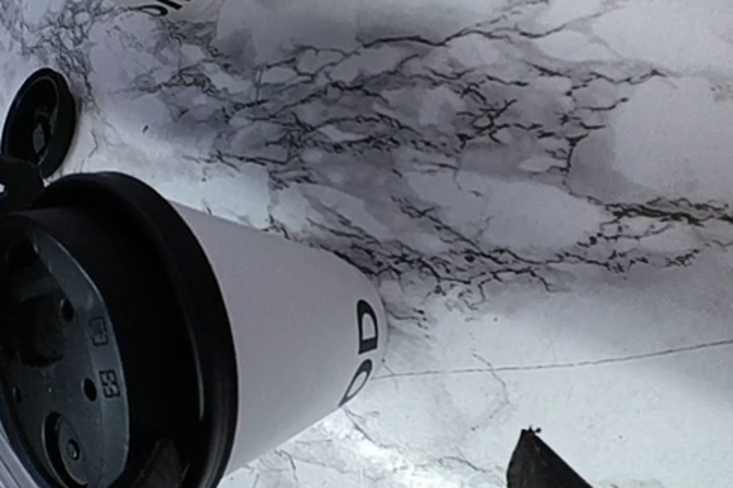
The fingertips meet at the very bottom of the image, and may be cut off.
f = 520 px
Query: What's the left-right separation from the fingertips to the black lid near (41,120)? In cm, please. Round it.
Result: 23 centimeters to the left to line up with the black lid near (41,120).
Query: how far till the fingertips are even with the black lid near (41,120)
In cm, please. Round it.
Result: 29 centimeters from the fingertips.
